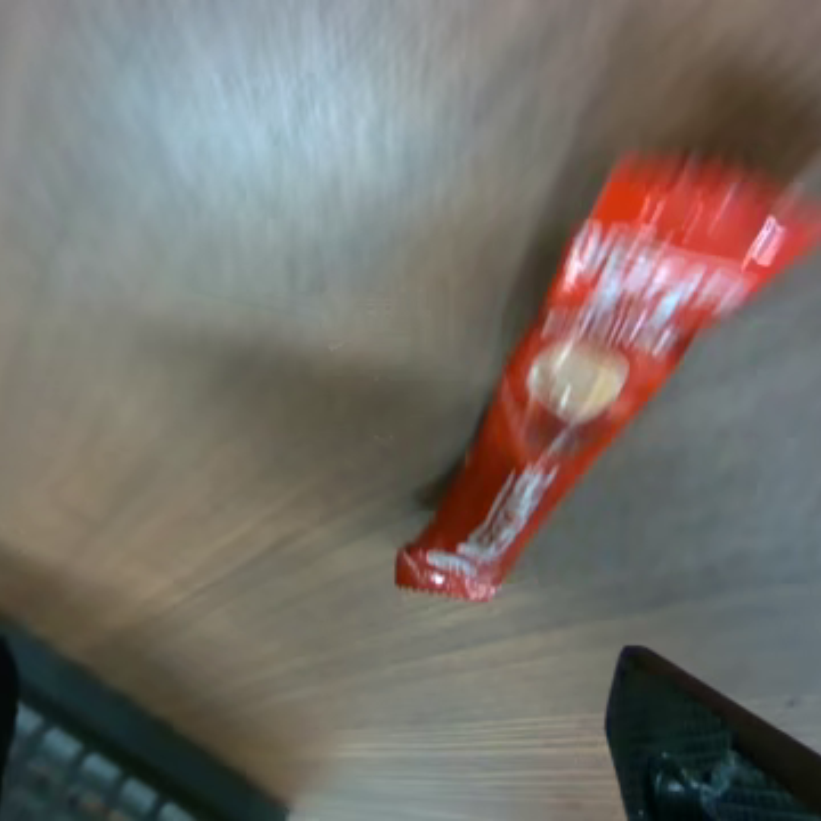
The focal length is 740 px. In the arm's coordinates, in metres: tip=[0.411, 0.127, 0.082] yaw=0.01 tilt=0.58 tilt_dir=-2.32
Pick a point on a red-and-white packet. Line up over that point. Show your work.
Red-and-white packet: pixel (696, 229)
Going straight down, the gripper lands at: (499, 272)
Gap right in the picture ~ 0.031 m
Gap up in the picture ~ 0.025 m
Picture right, in the arm's axes = (cos(yaw), sin(yaw)) = (cos(0.01), sin(0.01)) = (1.000, 0.010)
Picture up, in the arm's axes = (-sin(yaw), cos(yaw)) = (-0.010, 1.000)
Move = gap right * picture right + gap up * picture up = 0.031 * (1.000, 0.010) + 0.025 * (-0.010, 1.000) = (0.031, 0.025) m
New position = tip + move = (0.411, 0.127) + (0.031, 0.025) = (0.442, 0.152) m
Length of the move = sqrt(0.031**2 + 0.025**2) = 0.040 m
Lined up before the move (within 0.02 m)? 0.040 >= 0.02, so no
